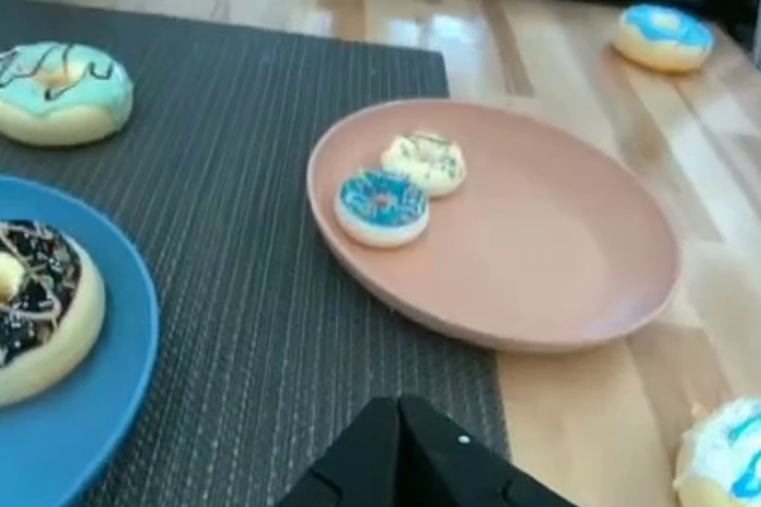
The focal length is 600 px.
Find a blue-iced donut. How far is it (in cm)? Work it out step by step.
Position in the image: (661, 38)
Endpoints: (618, 24), (708, 54)
Span in pixels = √((708 - 618)² + (54 - 24)²) = 95 px
Physical span ≈ 7.4 cm
Distance = focal length · physical span / span in pixels = 600 · 7.4 / 95 = 46.7 cm
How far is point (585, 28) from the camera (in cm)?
53.2
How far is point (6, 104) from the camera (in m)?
0.302
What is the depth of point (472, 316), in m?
0.264
